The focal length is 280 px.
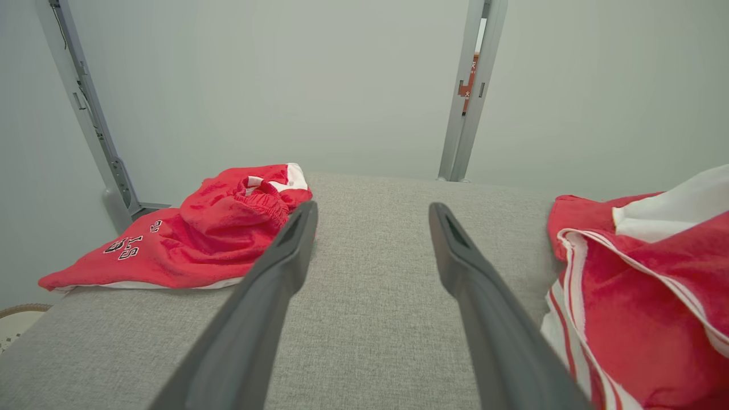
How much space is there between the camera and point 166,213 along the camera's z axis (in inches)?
13.14

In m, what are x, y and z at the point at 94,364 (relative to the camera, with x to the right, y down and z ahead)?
(-0.199, 0.124, 0.193)

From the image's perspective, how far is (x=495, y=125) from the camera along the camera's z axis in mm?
709

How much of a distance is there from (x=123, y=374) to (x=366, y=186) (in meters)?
0.34

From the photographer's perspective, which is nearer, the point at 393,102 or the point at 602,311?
the point at 602,311

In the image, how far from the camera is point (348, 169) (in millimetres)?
793

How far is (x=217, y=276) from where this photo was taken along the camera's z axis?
0.787ft

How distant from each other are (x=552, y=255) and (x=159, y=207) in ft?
3.41

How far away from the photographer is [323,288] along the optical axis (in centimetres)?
25.5

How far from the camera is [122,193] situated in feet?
2.70

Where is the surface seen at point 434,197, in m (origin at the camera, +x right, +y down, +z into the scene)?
(0.105, 0.002, 0.414)

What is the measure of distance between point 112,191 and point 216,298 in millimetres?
605

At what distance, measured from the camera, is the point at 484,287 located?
71 millimetres

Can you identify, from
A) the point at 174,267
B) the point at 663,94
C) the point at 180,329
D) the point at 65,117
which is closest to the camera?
the point at 180,329

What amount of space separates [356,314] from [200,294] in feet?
0.46

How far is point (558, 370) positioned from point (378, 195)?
360mm

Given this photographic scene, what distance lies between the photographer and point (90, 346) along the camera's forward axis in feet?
0.67

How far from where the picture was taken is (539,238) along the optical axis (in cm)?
32.8

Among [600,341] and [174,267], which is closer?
[600,341]

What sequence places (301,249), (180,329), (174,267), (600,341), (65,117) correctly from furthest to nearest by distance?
(65,117) > (174,267) > (180,329) > (600,341) > (301,249)

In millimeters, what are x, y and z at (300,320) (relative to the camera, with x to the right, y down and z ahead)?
(-52, 102, 228)

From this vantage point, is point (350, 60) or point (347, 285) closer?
point (347, 285)

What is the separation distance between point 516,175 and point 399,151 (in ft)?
1.10
